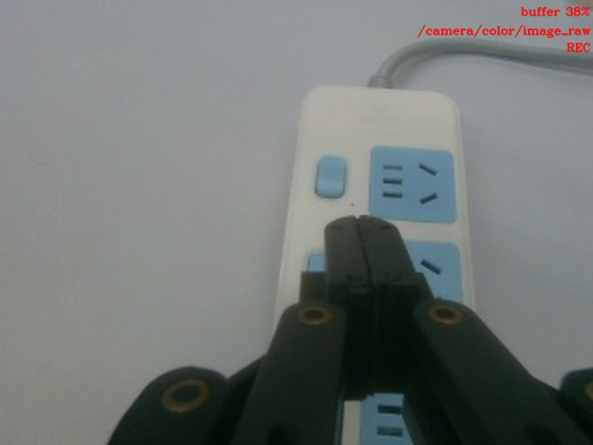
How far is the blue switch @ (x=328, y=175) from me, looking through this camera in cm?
16.6
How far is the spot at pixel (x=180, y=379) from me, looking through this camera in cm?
6.2
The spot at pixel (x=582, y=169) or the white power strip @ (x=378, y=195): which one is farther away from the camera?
spot at pixel (x=582, y=169)
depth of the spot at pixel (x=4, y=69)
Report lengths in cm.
24.1
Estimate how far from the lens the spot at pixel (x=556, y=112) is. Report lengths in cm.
21.1
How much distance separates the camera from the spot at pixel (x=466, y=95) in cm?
21.9
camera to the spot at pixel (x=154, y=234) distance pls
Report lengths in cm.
19.2
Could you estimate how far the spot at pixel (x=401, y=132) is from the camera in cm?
17.4
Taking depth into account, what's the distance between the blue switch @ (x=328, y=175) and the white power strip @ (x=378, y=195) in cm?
2.2
